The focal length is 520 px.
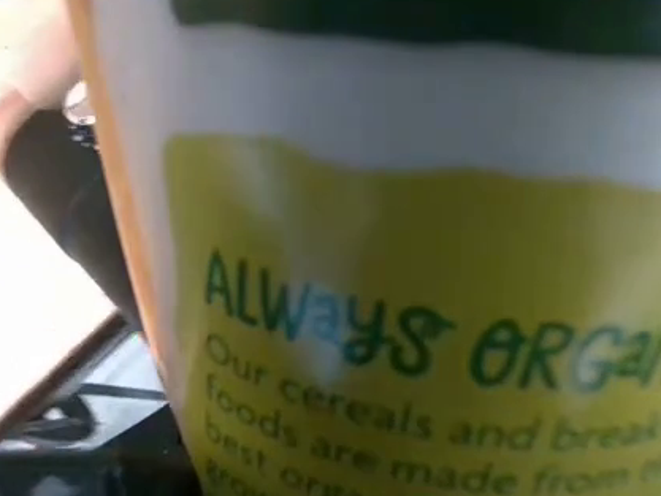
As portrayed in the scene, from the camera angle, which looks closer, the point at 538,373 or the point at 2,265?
the point at 538,373

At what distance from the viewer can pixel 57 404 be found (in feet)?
1.482

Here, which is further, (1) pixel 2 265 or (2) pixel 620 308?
(1) pixel 2 265

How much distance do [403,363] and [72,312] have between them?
454 mm

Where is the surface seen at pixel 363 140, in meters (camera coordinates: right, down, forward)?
(0.003, -0.011, 0.055)

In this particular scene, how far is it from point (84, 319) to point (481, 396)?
1.528ft

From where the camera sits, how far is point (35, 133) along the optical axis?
0.916ft

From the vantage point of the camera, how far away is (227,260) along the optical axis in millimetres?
61

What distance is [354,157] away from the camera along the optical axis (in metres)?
0.055

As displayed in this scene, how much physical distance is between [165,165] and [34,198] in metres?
0.256

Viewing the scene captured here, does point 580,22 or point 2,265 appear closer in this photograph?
point 580,22

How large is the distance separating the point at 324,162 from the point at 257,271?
1.5cm

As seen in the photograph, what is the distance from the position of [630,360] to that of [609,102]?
0.090 ft

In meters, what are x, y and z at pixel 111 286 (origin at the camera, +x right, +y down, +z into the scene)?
(-0.110, 0.019, 0.253)

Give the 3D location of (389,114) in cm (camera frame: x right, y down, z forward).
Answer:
(0.6, -1.4, 5.4)

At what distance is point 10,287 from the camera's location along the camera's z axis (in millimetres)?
381

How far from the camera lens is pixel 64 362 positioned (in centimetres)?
44.6

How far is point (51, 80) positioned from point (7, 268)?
0.154m

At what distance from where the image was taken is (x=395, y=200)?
2.16 inches

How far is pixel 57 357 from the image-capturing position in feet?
1.463

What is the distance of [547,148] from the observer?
0.053 meters
